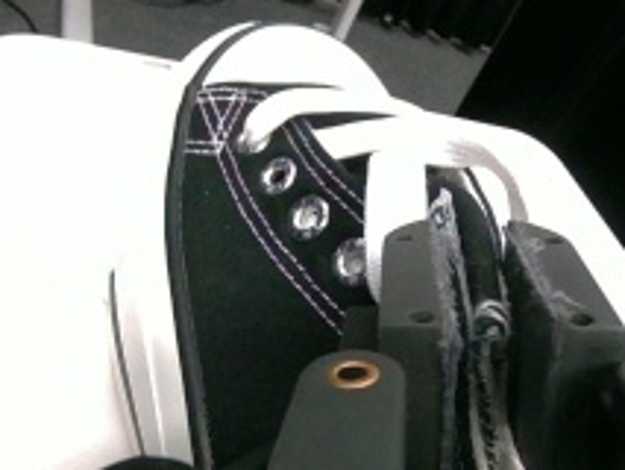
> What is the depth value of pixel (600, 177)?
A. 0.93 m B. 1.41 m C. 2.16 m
B.
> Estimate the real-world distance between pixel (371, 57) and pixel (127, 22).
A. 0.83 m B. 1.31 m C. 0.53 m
A.
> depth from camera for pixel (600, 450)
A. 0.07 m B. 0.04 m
A.
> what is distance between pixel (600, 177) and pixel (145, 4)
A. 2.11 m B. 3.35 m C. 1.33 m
C.
